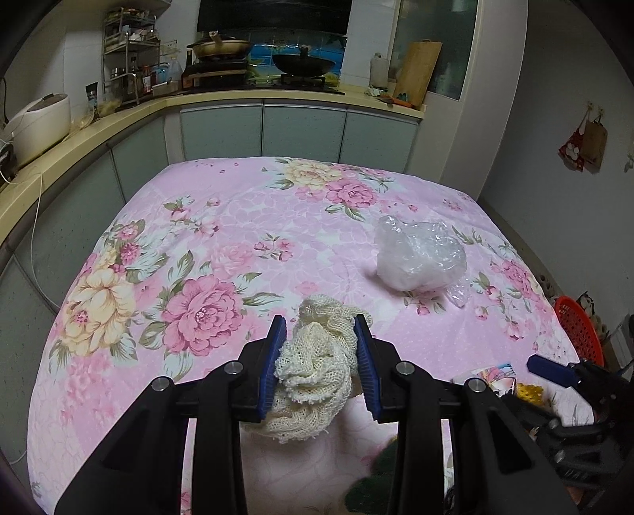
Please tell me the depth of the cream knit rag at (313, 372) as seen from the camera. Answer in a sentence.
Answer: From the lens, the cream knit rag at (313, 372) is about 9.2 centimetres away.
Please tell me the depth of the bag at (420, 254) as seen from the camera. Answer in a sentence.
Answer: From the lens, the bag at (420, 254) is about 19.6 centimetres away.
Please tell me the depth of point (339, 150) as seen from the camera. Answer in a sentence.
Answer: From the lens, point (339, 150) is about 104.8 centimetres away.
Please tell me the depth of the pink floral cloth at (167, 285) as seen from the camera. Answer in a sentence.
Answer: From the lens, the pink floral cloth at (167, 285) is about 20.2 centimetres away.
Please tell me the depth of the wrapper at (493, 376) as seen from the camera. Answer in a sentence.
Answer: From the lens, the wrapper at (493, 376) is about 13.5 centimetres away.
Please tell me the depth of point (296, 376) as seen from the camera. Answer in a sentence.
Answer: From the lens, point (296, 376) is about 9.0 centimetres away.
